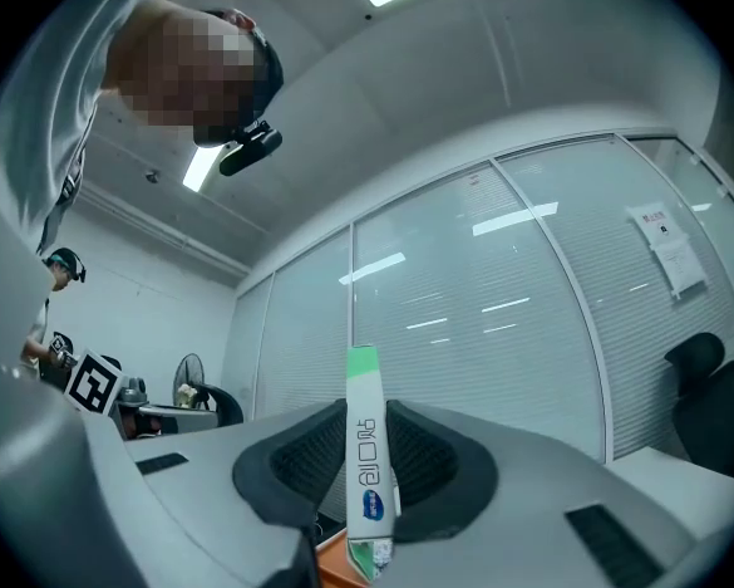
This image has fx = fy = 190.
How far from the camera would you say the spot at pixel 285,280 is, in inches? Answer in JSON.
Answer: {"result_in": 75.7}
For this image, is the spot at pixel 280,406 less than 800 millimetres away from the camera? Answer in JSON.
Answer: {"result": false}
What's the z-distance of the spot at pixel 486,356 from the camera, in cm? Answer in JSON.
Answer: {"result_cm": 70.4}
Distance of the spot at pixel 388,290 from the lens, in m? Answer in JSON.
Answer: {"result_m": 1.127}
